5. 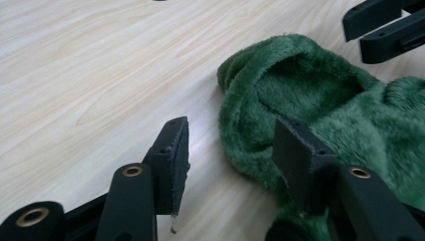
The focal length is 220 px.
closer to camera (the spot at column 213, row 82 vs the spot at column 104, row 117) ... the spot at column 104, row 117
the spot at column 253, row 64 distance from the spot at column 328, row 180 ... 8 centimeters
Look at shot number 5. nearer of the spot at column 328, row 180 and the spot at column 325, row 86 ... the spot at column 328, row 180
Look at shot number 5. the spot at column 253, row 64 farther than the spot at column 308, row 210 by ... 5 centimeters
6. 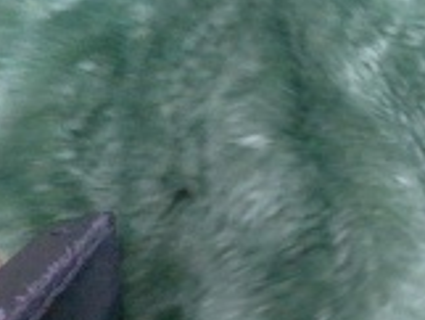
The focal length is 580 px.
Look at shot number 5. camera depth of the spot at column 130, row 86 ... 18 centimeters
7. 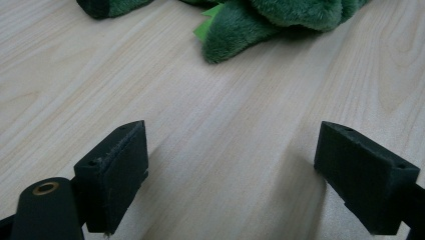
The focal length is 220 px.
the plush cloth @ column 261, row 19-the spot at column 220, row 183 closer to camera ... the spot at column 220, row 183
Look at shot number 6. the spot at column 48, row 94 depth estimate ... 14 centimeters
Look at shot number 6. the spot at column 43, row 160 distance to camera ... 13 centimeters
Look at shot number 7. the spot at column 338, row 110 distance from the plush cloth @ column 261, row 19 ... 7 centimeters
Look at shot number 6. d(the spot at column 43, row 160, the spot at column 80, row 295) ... 5 centimeters
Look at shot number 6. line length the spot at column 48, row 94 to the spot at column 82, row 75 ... 1 centimeter
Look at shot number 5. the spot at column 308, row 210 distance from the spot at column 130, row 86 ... 15 centimeters
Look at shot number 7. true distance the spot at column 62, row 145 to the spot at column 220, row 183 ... 8 centimeters
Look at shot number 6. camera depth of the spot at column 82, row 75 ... 14 centimeters
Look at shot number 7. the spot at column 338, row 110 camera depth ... 12 centimeters
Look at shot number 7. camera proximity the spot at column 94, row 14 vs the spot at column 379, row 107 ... the spot at column 379, row 107
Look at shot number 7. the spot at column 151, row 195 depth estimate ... 10 centimeters
